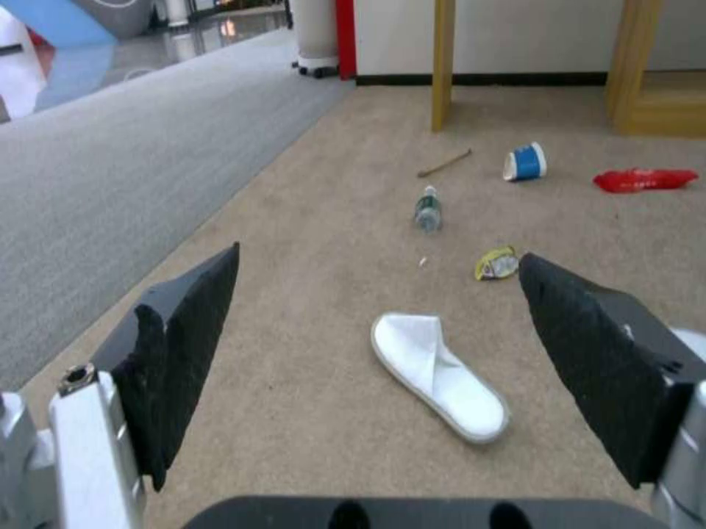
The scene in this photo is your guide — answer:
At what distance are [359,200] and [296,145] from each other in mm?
519

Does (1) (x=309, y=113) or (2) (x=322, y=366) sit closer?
(2) (x=322, y=366)

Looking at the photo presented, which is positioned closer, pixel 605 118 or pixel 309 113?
pixel 605 118

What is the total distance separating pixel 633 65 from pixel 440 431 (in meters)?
1.238

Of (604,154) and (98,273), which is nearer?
(98,273)

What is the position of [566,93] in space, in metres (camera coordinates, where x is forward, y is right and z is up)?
(1.602, 0.970, 0.588)

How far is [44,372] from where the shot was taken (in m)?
0.684

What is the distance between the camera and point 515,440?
505mm

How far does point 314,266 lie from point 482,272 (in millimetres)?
380

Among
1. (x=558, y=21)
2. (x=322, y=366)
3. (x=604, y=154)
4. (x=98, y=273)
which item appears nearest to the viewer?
(x=322, y=366)

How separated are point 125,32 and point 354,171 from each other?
19.864 ft

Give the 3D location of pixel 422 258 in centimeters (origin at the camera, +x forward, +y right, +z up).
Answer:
(83.3, 16.2, 1.4)

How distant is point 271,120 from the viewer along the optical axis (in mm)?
1758

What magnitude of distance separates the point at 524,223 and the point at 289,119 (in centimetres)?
120.6

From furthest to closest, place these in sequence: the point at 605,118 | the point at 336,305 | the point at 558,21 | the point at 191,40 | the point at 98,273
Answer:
the point at 191,40
the point at 558,21
the point at 605,118
the point at 98,273
the point at 336,305

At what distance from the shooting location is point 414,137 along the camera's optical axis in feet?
4.539

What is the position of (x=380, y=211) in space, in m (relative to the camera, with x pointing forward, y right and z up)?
(1.002, 0.078, 0.114)

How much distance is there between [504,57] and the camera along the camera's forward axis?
1.762m

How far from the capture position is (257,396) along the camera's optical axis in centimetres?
60.3

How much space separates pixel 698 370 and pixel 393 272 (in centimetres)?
72.8

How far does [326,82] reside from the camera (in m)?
2.203

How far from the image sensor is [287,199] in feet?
3.669

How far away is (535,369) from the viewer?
1.927ft
